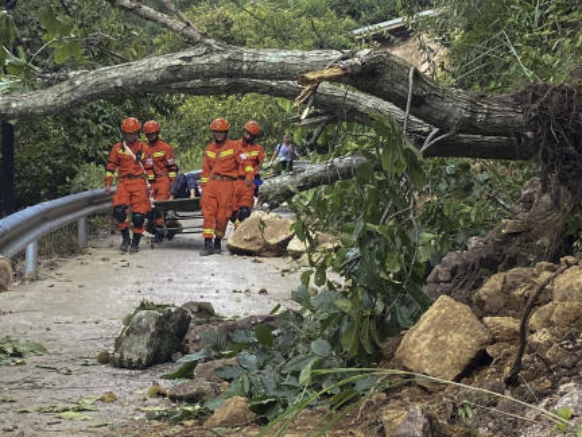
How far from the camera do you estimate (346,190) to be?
233 inches

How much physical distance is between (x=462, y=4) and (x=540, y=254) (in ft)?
34.3

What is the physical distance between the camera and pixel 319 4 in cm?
4974

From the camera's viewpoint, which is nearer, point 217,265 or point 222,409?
point 222,409

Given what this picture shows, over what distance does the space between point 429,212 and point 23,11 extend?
9861 mm

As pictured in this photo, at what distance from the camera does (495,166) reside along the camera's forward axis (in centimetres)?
917

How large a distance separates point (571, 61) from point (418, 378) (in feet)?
13.0

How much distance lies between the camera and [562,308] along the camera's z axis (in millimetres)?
5228

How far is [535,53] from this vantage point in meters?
8.37

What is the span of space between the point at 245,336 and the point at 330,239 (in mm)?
7301

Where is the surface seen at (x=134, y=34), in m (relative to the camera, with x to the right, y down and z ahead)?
(-2.18, -2.57, 15.13)

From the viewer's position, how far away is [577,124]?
672 cm

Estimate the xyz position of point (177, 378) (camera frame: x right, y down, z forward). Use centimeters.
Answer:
(-66, 92, 633)

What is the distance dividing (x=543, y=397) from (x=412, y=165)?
4.74ft

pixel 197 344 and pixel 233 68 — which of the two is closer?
pixel 233 68

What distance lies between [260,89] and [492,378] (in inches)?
83.1

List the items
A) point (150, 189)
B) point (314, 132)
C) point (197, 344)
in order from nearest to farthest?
1. point (314, 132)
2. point (197, 344)
3. point (150, 189)

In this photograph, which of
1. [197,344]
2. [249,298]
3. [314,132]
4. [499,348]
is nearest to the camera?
[499,348]

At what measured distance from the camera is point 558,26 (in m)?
9.36

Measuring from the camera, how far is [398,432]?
4083 mm

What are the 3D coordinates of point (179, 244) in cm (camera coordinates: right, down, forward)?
(-159, 38, 1569)

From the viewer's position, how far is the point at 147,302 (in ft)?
24.9

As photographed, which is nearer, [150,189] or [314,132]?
[314,132]
